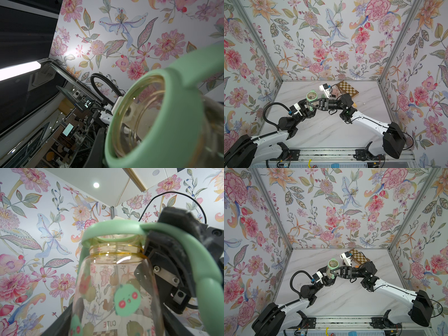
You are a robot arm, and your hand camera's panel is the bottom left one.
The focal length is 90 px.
est. distance point column 189, row 176 to point column 220, row 187 (meters) = 0.19
measured distance point column 65, row 221 to point column 179, row 311 (meters) = 0.73
point column 179, row 311 camera depth (meters) = 0.09
